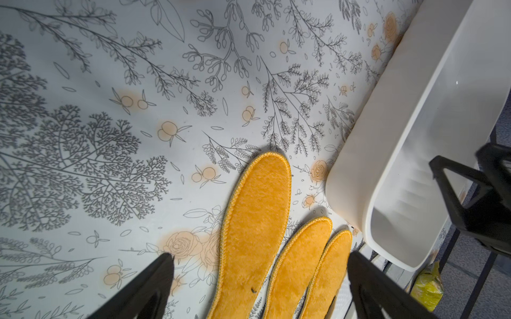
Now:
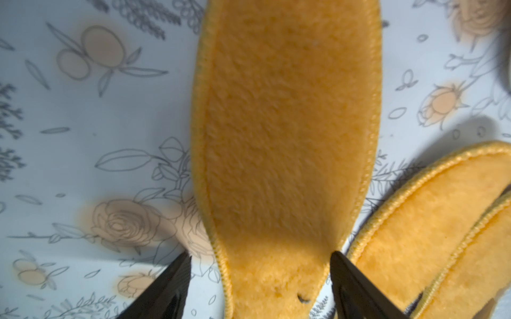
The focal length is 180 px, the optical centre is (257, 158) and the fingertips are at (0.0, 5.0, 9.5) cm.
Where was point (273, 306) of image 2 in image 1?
[239, 296]
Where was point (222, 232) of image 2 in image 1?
[228, 249]
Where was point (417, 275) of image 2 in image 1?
[303, 279]
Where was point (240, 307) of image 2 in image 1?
[225, 295]
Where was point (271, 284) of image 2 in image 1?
[240, 281]
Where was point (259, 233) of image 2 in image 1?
[243, 250]
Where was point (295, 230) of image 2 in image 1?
[256, 250]
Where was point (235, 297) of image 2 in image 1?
[223, 288]
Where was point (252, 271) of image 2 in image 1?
[235, 272]
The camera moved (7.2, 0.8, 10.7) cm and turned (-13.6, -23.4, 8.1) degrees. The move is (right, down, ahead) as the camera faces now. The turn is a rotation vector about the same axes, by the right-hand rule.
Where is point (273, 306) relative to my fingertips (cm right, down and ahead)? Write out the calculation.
Match in image 1: (239, 296)
Lens distortion: small
Corrected for the turn = (239, 296) rotated by (13.6, 23.4, -8.1) degrees = (328, 239)
Disparity in y = 239 − 306 = -67 px
Pixels from centre = 239 − 158 = 81 px
Depth = (focal length × move down − pixels from centre × move ahead) ÷ disparity = (180 × 0.8 − 81 × 10.7) ÷ (-67) = (144 − 866.7) ÷ (-67) = -722.7 ÷ (-67) = 10.8 cm
Right of the camera ≈ 1.0 cm
Down from the camera ≈ 8.3 cm
From the fingertips = (right, down, depth) − fingertips = (1.0, 8.3, 10.8) − (0.0, 5.0, 9.5) = (1.0, 3.3, 1.3) cm
Between the fingers? no
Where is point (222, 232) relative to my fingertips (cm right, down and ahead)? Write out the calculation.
Match in image 1: (228, 249)
Lens distortion: small
Corrected for the turn = (228, 249) rotated by (13.6, 23.4, -8.1) degrees = (312, 200)
Disparity in x = 312 − 222 = 90 px
Pixels from centre = 312 − 257 = 55 px
Depth = (focal length × move right − pixels from centre × move ahead) ÷ disparity = (180 × 7.2 − 55 × 10.7) ÷ 90 = (1296 − 588.5) ÷ 90 = 707.5 ÷ 90 = 7.9 cm
Right of the camera ≈ -1.6 cm
Down from the camera ≈ 3.1 cm
From the fingertips = (right, down, depth) − fingertips = (-1.6, 3.1, 7.9) − (0.0, 5.0, 9.5) = (-1.6, -1.9, -1.6) cm
Between the fingers? no
